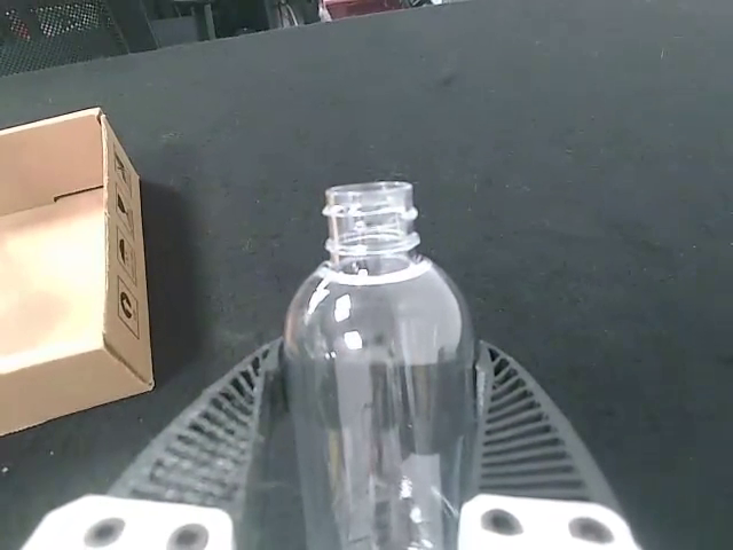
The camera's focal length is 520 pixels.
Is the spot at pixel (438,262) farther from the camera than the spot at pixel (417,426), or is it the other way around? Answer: The spot at pixel (438,262)
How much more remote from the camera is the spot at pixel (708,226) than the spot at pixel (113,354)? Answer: 5.8 centimeters
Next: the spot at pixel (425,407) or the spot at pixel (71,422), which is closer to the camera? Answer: The spot at pixel (425,407)
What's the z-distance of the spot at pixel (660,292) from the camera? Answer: 25.0 centimeters
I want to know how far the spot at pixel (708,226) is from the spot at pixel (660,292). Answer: 5.1 centimeters
